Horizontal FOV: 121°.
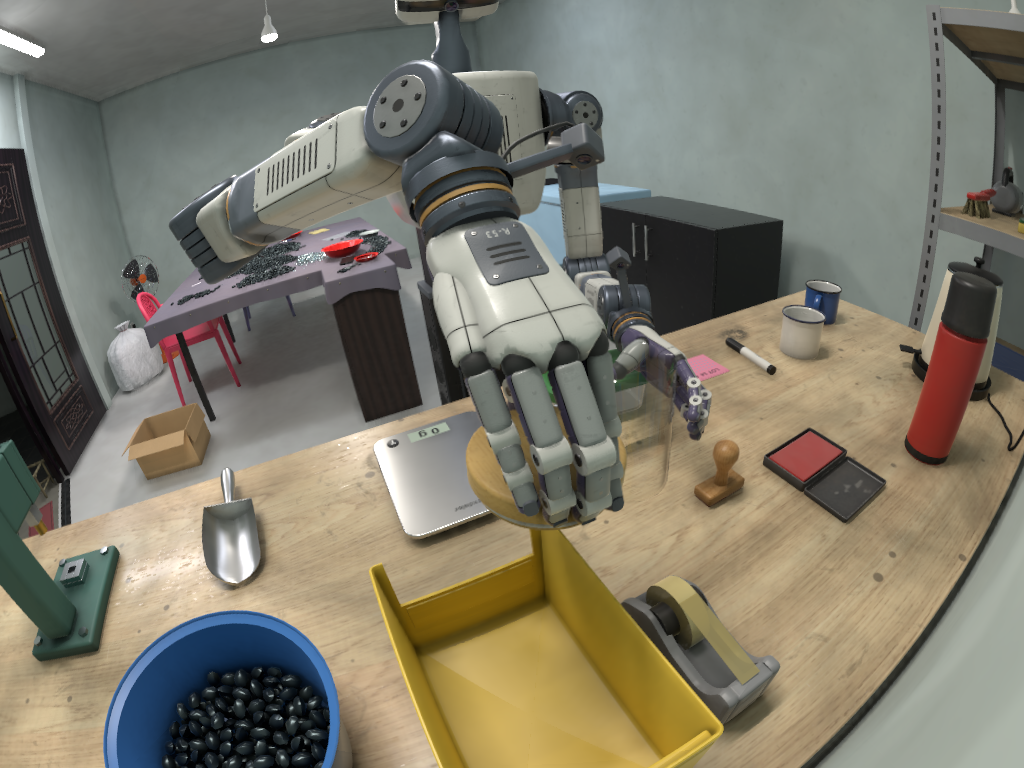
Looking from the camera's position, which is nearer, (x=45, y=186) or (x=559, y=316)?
(x=559, y=316)

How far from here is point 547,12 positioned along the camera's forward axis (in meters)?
3.256

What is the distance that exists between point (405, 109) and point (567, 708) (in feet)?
1.481

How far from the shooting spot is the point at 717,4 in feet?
6.259

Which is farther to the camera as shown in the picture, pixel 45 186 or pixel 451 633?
pixel 45 186

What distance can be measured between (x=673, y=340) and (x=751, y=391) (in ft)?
0.748

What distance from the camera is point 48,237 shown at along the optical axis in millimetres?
2208

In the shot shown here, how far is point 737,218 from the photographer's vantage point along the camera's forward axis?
6.490ft

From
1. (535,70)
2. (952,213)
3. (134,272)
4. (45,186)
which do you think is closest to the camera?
(952,213)

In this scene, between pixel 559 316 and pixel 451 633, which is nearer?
pixel 559 316

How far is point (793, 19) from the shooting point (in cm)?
157.5

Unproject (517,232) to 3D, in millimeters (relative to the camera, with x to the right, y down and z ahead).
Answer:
(3, -81, 251)

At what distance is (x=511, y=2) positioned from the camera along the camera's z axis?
3649 mm

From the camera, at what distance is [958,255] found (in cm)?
133.1

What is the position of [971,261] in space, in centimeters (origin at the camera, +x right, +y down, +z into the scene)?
(184.8, -49.3, 128.1)

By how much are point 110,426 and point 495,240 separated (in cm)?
371.5

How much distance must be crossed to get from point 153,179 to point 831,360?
5.602 m

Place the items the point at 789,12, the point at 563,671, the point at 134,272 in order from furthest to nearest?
the point at 134,272, the point at 789,12, the point at 563,671

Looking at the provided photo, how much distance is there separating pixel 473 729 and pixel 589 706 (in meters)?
0.097

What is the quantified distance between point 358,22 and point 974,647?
540.3 cm

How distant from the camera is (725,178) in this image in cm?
242.3

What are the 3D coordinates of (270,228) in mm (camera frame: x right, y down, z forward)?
(-206, -133, 365)

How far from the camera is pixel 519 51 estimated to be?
12.708ft
